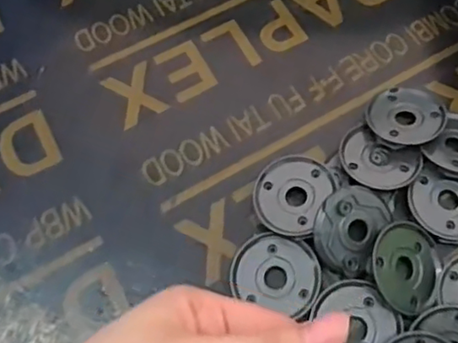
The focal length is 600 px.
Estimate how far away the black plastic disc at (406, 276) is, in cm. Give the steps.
Endpoints: (406, 221), (406, 318)
Actual size ≈ 4.7 cm
Apparent size = 318 - 221 = 97 px
Depth = focal length · actual size / apparent size = 600 · 4.7 / 97 = 29.1 cm
